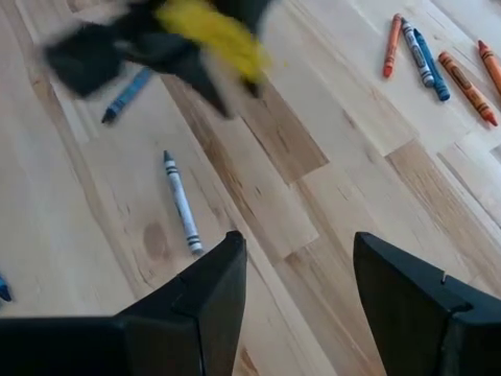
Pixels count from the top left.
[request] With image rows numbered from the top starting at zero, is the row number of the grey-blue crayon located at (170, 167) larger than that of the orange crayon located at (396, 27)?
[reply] yes
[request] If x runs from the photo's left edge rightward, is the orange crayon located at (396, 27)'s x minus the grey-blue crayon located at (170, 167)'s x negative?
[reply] no
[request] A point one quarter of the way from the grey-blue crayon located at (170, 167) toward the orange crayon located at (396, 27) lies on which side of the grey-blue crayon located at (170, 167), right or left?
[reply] right
